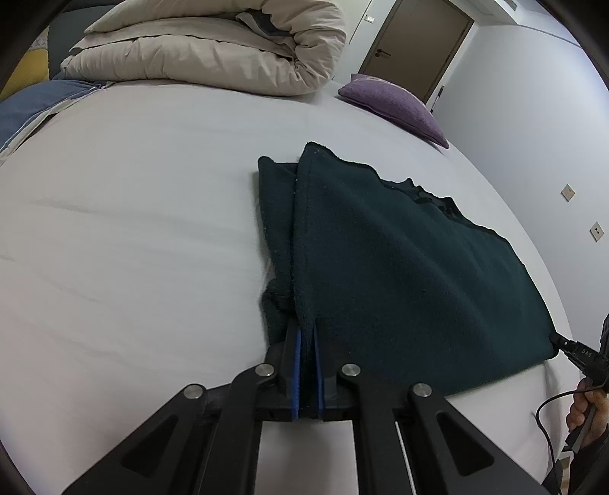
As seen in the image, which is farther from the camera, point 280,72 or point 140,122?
point 280,72

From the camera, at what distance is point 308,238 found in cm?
16.9

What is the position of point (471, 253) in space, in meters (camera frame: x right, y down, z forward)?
(0.214, -0.012, 0.245)

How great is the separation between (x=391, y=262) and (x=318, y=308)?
74 mm

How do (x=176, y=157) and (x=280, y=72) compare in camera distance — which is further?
(x=280, y=72)

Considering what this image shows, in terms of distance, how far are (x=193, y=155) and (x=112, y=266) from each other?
0.502ft

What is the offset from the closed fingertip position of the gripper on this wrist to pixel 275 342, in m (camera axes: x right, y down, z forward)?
(-0.016, 0.011, -0.003)

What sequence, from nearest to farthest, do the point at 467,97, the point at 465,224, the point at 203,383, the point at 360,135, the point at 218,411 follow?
the point at 218,411 → the point at 203,383 → the point at 465,224 → the point at 360,135 → the point at 467,97

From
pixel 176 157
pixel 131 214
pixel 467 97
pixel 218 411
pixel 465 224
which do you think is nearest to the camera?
pixel 218 411

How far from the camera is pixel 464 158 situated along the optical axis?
2.716ft

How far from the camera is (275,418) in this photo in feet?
0.214

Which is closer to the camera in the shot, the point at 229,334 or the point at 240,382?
the point at 240,382

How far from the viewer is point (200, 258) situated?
0.483 ft

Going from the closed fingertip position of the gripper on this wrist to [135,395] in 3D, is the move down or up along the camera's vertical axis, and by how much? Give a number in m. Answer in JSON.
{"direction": "down", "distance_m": 0.034}

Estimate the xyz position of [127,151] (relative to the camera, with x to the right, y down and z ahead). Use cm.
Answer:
(-19.9, -12.5, 18.5)

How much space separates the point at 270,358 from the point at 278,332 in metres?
0.043

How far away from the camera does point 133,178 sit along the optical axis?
6.54 inches

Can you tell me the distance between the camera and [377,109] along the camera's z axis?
647 mm

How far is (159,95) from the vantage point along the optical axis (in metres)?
0.305

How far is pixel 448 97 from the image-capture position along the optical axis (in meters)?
1.844

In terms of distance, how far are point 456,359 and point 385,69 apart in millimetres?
2939

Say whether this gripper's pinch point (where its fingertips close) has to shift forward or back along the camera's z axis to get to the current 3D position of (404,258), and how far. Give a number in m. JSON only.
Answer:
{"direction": "forward", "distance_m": 0.048}

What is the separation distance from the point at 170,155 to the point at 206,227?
11.8cm

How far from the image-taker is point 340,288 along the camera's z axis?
15.4 centimetres

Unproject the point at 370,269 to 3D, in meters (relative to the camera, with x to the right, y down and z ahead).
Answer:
(0.049, 0.005, 0.169)

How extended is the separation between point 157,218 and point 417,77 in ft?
10.085

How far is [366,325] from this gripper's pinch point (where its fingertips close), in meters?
0.044
